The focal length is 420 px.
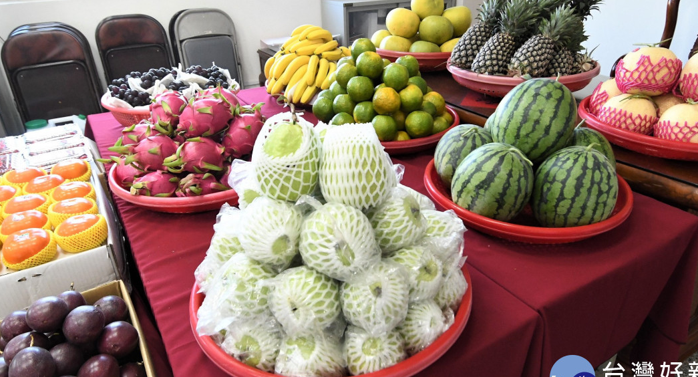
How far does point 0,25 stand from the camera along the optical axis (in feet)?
9.79

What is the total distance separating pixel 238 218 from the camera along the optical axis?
0.64 meters

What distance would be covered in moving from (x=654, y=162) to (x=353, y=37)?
3.03 m

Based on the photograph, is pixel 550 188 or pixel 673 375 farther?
pixel 673 375

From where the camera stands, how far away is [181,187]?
3.41ft

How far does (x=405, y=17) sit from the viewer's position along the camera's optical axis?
1846 mm

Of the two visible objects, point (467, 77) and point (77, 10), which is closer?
point (467, 77)

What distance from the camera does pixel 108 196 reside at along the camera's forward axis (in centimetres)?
150

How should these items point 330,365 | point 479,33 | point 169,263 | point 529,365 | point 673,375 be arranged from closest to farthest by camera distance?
point 330,365, point 529,365, point 169,263, point 673,375, point 479,33

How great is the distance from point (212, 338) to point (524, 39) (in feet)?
4.79

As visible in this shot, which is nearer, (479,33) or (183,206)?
(183,206)

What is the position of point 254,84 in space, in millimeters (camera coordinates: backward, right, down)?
(-3948, -884, -966)

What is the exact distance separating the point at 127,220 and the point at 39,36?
2.56 metres

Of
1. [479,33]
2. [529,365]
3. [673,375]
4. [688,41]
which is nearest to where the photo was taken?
[529,365]

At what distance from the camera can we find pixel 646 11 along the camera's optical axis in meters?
3.05

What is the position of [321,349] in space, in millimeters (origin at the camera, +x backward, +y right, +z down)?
(-546, -36, 212)

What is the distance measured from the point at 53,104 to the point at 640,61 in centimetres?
337

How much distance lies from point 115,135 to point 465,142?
139 cm

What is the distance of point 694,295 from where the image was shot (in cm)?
131

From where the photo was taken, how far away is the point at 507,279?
2.53ft

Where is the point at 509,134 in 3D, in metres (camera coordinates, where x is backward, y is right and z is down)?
(-0.92, 0.35, -0.12)

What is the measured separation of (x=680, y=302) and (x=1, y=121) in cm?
370

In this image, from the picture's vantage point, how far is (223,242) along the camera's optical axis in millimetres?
644
